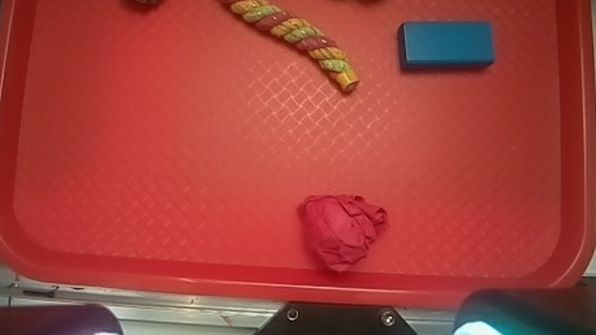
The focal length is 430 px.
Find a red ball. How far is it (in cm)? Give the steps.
Location: (341, 232)
Edges: (303, 233), (379, 233)
Size in the image = 379 − 303 = 76 px
Real size ≈ 4.6 cm
Distance from the camera = focal length × real size / size in the image = 430 × 4.6 / 76 = 26.0 cm
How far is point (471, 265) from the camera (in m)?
0.285
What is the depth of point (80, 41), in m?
0.303
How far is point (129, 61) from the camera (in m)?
0.301
